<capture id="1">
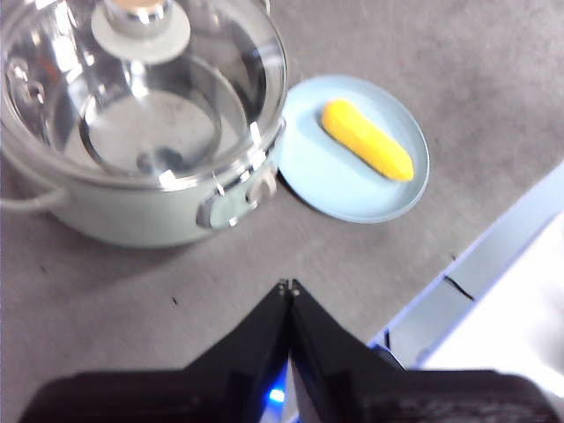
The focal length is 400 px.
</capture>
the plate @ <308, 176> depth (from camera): 46.6 cm
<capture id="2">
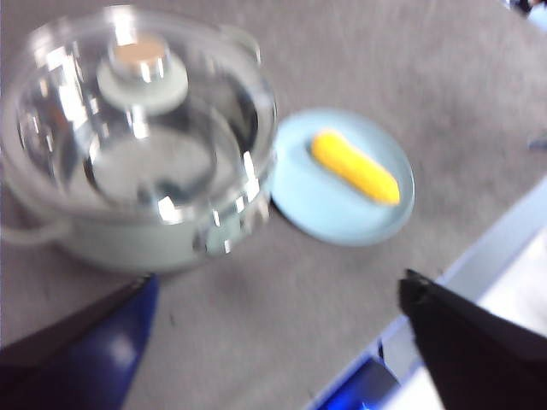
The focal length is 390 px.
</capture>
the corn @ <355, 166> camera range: 48.1 cm
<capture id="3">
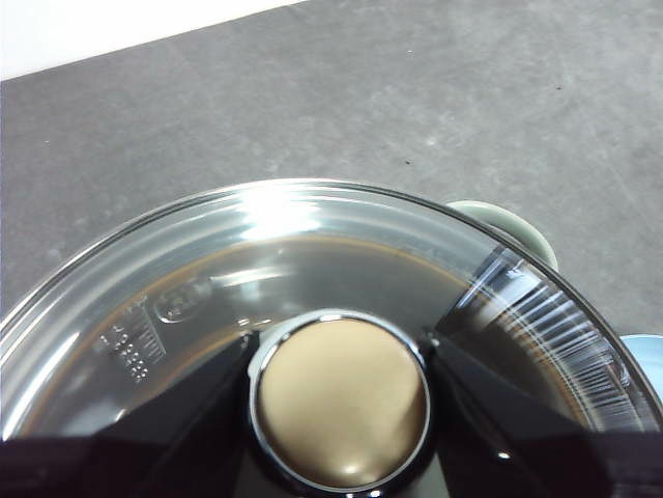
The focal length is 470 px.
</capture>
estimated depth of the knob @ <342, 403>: 9.6 cm
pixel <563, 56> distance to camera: 56.2 cm
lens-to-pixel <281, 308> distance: 19.4 cm
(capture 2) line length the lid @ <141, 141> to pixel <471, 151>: 46.2 cm
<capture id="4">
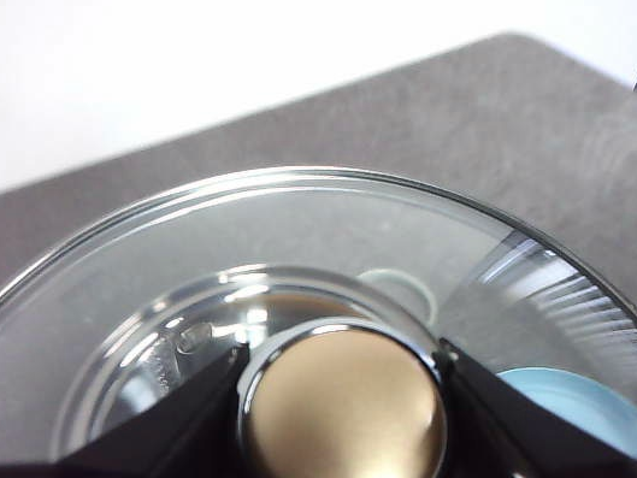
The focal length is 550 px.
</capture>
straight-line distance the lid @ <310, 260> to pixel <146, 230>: 6.1 cm
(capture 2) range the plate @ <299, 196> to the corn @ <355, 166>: 7.8 cm
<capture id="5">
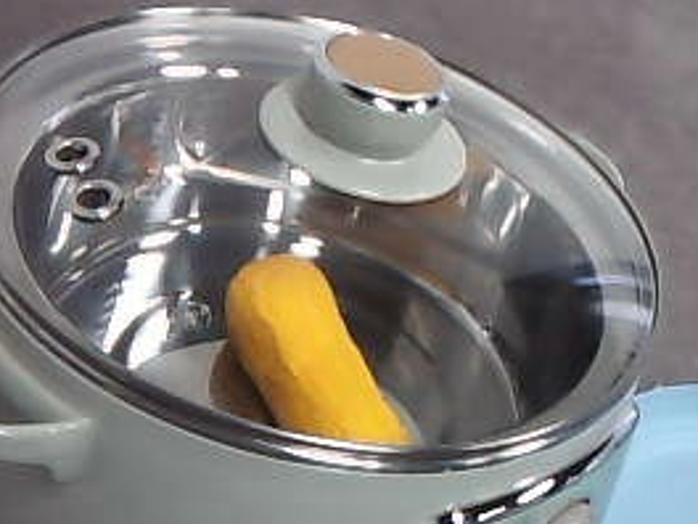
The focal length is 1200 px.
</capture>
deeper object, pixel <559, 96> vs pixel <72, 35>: Pixel <559, 96>
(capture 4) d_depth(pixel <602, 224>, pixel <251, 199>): 44.0 cm
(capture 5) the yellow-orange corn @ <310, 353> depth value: 44.7 cm
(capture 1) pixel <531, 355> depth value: 45.9 cm
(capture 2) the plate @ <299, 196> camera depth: 47.9 cm
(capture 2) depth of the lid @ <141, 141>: 44.7 cm
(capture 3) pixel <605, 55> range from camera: 57.0 cm
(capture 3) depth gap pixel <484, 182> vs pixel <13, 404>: 26.9 cm
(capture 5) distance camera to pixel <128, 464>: 34.7 cm
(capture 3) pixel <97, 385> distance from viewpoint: 17.6 cm
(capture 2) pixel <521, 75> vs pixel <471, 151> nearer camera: Pixel <471, 151>
